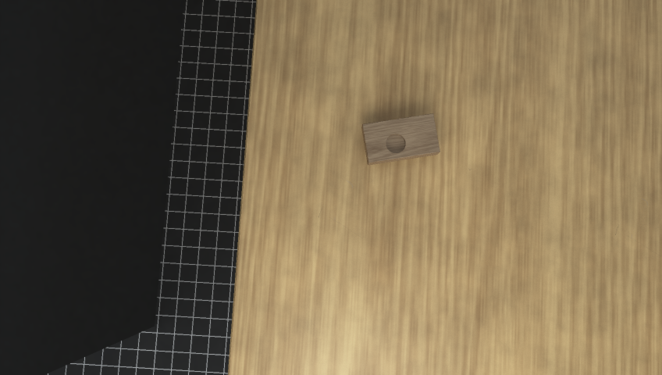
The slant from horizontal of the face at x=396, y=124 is 0°.
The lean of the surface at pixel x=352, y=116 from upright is 90°.
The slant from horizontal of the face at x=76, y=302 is 90°.
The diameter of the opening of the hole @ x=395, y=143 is 0.02 metres.
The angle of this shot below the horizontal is 84°.
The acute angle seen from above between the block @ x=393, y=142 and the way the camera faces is 83°.
